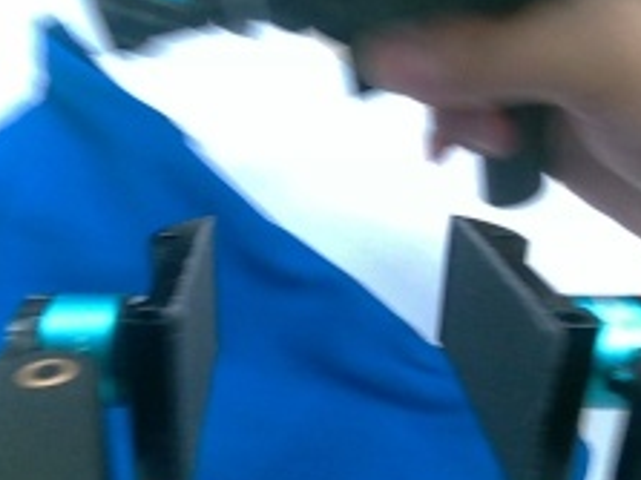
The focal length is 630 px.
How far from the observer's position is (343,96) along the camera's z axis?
293mm

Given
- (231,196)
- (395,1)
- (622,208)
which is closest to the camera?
(395,1)

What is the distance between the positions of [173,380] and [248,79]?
8.43 inches

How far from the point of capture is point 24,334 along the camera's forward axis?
0.264ft

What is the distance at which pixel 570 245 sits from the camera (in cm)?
27.4

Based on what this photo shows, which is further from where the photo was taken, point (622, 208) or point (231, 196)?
point (231, 196)

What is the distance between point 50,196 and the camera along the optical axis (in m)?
0.196

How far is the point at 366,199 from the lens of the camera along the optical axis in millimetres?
249

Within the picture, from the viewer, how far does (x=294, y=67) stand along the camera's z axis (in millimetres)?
296

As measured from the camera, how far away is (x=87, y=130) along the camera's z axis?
213 mm

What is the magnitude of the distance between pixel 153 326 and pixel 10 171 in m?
0.143

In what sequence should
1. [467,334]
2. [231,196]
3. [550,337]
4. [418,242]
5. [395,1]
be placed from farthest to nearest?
[418,242] → [231,196] → [395,1] → [467,334] → [550,337]

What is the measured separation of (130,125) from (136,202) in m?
0.032

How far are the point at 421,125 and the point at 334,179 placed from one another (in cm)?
7.0

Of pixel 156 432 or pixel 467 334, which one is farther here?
pixel 467 334

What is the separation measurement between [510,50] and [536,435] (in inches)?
4.02

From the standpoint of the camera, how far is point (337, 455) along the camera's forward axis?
0.582ft

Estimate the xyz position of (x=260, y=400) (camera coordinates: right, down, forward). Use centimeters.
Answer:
(-1.8, 4.7, 17.9)

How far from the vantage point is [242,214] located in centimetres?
21.3

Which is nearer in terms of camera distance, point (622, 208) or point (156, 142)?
point (622, 208)

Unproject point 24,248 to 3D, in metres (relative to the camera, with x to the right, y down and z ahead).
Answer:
(-0.090, 0.003, 0.183)

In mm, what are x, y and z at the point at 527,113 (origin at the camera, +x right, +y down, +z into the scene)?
(62, -38, 195)

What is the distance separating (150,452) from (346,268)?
0.462 feet
